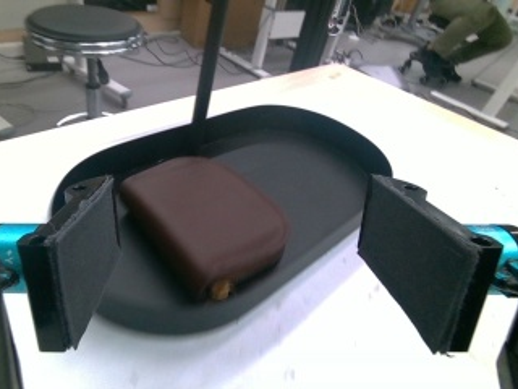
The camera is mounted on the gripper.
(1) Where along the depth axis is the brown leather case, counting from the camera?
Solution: Approximately 0.213 meters
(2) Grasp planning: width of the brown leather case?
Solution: Approximately 0.080 meters
